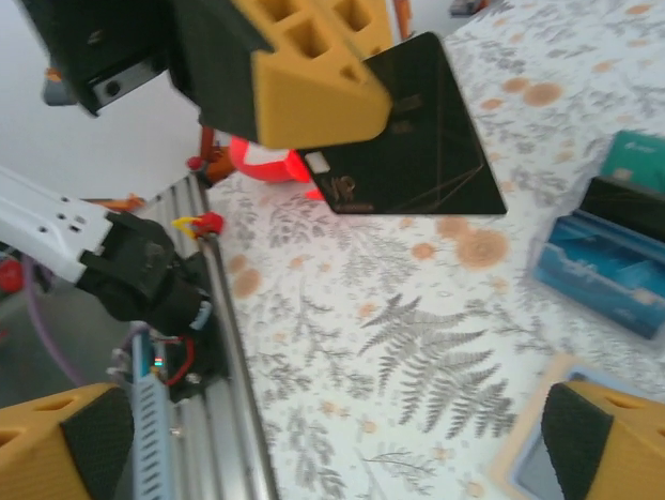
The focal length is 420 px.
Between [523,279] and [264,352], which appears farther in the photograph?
[264,352]

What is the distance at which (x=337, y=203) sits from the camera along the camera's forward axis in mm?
170

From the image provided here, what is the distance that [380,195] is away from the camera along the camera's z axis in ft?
0.504

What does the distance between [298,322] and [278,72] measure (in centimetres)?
34.3

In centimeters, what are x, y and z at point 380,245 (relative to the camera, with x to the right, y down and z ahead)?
(5.0, -0.4, 44.8)

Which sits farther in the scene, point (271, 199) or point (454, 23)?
point (454, 23)

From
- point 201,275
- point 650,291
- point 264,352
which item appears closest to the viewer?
point 650,291

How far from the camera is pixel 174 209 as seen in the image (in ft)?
2.211

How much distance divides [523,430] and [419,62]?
0.894ft

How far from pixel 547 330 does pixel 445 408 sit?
0.100 metres

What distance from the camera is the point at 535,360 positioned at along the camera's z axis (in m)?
0.313

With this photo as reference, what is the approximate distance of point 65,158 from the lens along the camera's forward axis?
63.3 centimetres

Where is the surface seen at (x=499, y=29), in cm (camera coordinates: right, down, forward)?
(23.8, -31.3, 59.3)

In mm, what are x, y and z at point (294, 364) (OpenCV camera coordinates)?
(-36, 110, 404)

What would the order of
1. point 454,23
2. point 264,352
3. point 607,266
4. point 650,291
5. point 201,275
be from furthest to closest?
point 454,23 → point 201,275 → point 264,352 → point 607,266 → point 650,291

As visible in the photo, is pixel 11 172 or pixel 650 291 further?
pixel 11 172

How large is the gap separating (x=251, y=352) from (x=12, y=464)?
380 millimetres

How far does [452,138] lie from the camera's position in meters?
0.120

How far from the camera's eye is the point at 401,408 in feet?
1.099

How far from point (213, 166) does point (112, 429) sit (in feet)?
2.239

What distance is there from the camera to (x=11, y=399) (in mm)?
556

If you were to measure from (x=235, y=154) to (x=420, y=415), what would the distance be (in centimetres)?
38.1

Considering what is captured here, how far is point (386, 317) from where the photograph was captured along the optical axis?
392 millimetres
